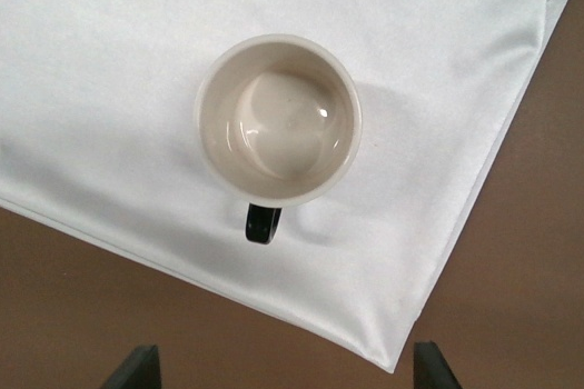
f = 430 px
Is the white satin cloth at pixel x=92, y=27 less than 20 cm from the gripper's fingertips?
no

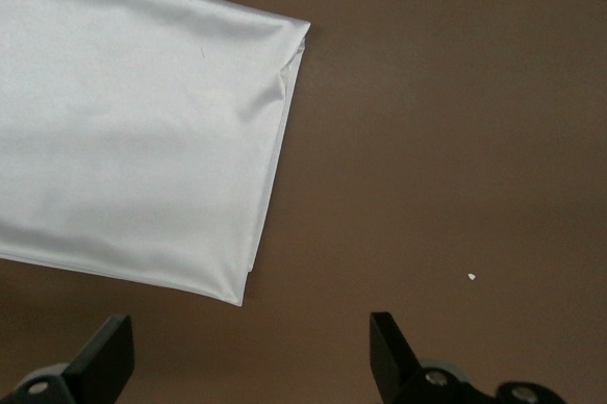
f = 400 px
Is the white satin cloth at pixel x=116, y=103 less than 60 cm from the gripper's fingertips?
yes

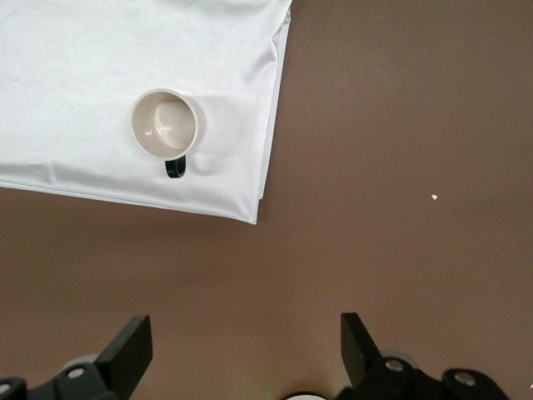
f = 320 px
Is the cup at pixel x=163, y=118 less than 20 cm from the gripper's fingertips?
no

